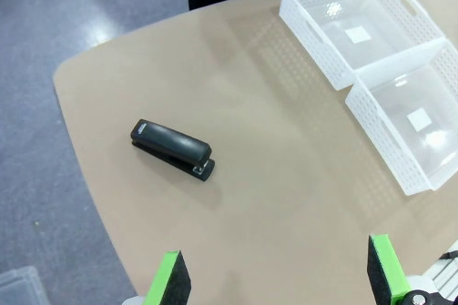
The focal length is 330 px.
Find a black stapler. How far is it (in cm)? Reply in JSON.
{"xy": [188, 153], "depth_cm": 40.4}
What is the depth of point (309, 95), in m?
0.537
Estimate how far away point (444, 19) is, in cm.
71.4
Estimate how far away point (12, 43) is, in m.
1.497
